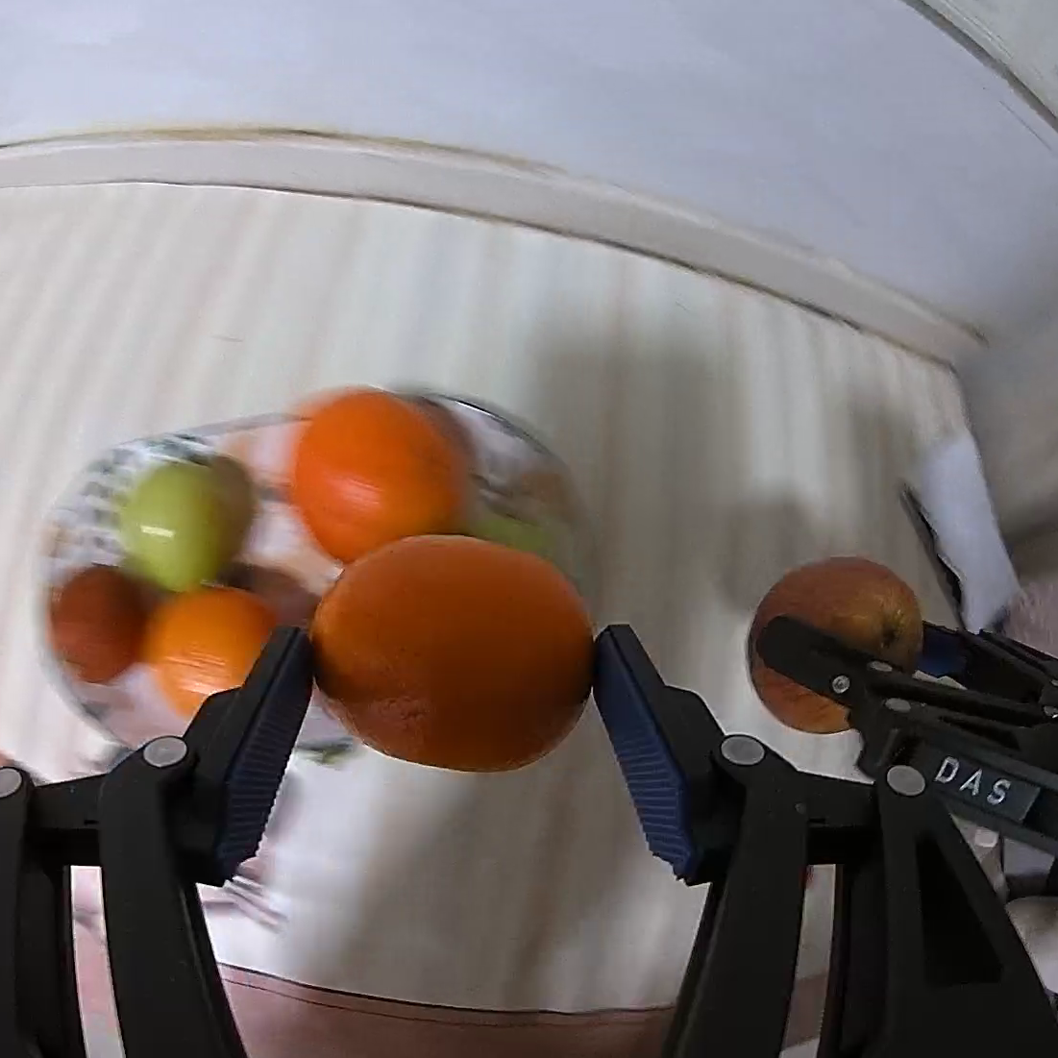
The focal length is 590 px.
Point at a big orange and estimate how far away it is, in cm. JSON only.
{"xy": [376, 475], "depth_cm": 22.7}
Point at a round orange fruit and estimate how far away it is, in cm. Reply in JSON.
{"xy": [453, 652], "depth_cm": 9.9}
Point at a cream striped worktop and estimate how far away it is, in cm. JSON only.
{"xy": [61, 367], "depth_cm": 31.0}
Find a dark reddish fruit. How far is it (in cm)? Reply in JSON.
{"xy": [97, 624], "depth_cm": 21.6}
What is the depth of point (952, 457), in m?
0.33
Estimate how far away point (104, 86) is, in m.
0.28
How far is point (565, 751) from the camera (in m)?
0.27
